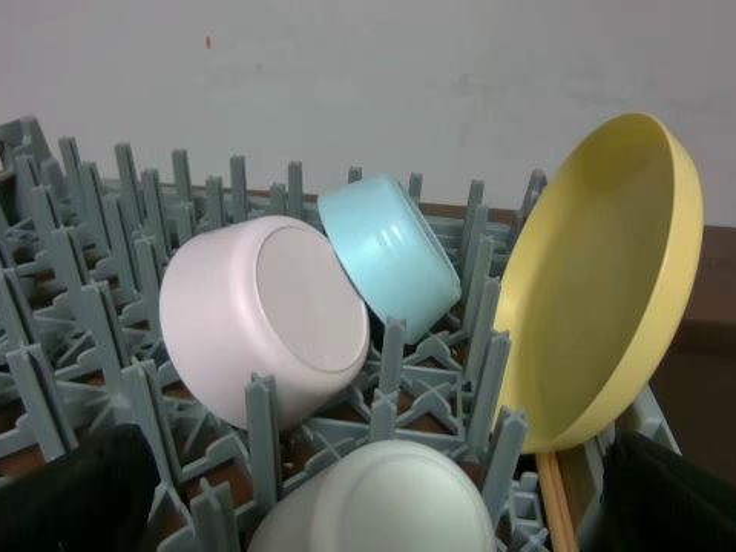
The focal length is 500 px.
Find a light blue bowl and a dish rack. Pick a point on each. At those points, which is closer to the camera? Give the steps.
Light blue bowl: at (391, 253), depth ~ 28.2 cm
Dish rack: at (29, 247), depth ~ 42.1 cm
Compare the depths: 28.2 < 42.1
Closer to the camera: light blue bowl
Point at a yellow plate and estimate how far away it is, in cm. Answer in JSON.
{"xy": [598, 276], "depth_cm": 26.8}
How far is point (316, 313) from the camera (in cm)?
25.3
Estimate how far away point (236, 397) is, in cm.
23.0
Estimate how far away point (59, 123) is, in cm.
57.9
